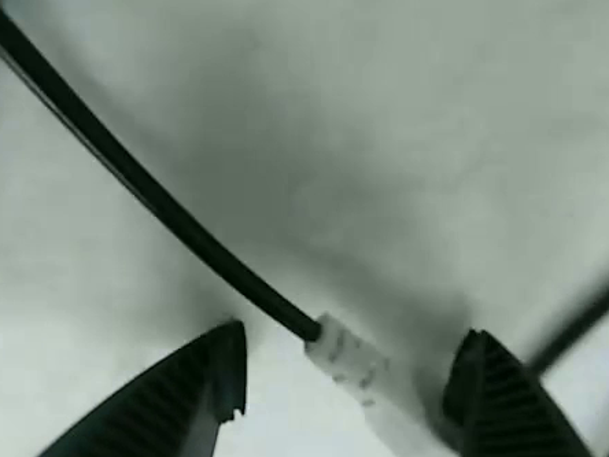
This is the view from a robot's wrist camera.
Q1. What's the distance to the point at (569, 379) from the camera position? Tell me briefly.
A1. The distance between the lens and the point at (569, 379) is 5.4 inches.

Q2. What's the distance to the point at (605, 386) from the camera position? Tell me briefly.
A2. The distance between the lens and the point at (605, 386) is 5.5 inches.

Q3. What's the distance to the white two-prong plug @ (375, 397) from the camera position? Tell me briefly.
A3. The distance between the lens and the white two-prong plug @ (375, 397) is 4.6 inches.

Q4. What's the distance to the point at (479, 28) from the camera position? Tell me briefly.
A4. The distance between the lens and the point at (479, 28) is 4.1 inches.

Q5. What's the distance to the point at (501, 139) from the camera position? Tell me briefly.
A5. The distance between the lens and the point at (501, 139) is 4.4 inches.

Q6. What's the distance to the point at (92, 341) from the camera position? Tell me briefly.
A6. The distance between the lens and the point at (92, 341) is 4.6 inches.

